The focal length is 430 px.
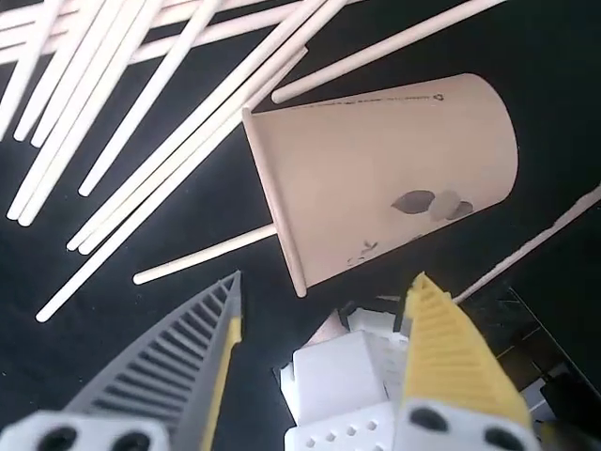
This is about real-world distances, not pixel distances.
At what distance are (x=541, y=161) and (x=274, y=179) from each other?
146mm

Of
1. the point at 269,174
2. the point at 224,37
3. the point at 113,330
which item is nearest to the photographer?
the point at 269,174

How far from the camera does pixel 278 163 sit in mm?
128

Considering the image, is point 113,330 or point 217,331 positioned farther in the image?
point 113,330

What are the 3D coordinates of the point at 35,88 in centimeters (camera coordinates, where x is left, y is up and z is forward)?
(11.1, 5.7, 18.7)

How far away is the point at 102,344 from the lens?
25.0 cm

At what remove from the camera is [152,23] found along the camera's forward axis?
0.173 meters

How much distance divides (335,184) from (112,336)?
0.182 m

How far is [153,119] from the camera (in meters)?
0.193

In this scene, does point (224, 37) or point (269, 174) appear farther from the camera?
point (224, 37)

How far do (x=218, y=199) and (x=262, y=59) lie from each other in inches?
2.71

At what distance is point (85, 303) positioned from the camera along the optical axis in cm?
23.7

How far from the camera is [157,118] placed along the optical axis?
193 millimetres

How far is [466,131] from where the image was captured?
14.8cm

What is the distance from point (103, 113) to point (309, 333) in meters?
0.157

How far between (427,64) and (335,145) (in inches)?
3.22

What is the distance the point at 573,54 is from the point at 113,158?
20.8 centimetres

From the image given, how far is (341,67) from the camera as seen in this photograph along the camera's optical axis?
0.182 metres

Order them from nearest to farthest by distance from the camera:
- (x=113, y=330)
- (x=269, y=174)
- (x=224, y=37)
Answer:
(x=269, y=174) < (x=224, y=37) < (x=113, y=330)

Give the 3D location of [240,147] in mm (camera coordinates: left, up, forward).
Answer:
(23, 34, 199)

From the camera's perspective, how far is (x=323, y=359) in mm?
210

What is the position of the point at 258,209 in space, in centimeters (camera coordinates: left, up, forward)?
(1.5, 0.5, 21.3)
